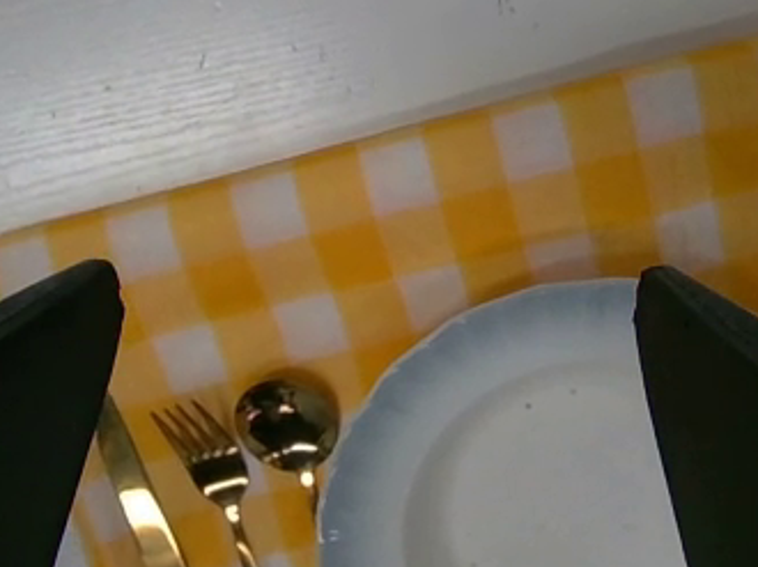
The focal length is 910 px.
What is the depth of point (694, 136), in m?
0.324
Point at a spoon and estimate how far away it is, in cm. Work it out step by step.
Location: (288, 421)
Edge pixels: (269, 465), (335, 401)
Span in pixels = sqrt((335 - 269)**2 + (465 - 401)**2) = 92 px
True span ~ 3.7 cm
Depth = focal length * true span / span in pixels = 910 * 3.7 / 92 = 36.6 cm
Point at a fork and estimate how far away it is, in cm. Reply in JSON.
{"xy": [207, 448], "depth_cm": 36.3}
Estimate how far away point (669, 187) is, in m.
0.329
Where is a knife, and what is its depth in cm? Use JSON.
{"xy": [166, 565], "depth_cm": 37.3}
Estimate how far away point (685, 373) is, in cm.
12.2
